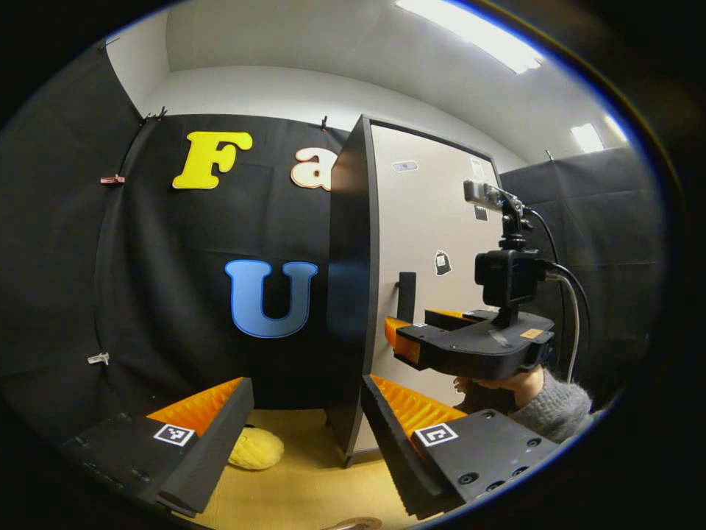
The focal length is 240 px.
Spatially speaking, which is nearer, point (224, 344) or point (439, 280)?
point (439, 280)

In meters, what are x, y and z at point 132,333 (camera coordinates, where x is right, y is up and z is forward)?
(-0.766, -0.287, 0.527)

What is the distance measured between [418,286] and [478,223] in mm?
248

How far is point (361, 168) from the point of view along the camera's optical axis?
0.435 m

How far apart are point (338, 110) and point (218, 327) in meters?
1.303

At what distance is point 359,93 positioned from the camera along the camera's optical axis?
3.679 ft

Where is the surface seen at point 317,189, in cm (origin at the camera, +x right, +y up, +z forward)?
(-13.1, 33.9, 87.9)

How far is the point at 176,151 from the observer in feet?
2.061

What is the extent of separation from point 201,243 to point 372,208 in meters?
0.607

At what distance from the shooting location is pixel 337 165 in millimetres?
625

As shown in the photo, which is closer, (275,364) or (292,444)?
(292,444)

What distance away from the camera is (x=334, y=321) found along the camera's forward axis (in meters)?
0.585

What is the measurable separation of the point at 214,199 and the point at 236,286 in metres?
0.368

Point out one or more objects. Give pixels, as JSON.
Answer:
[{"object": "yellowish table", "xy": [309, 479]}]

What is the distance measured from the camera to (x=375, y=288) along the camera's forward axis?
38.7 centimetres

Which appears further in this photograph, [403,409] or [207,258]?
[207,258]

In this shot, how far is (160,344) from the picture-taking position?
1.887 feet

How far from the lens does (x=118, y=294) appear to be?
0.515 metres
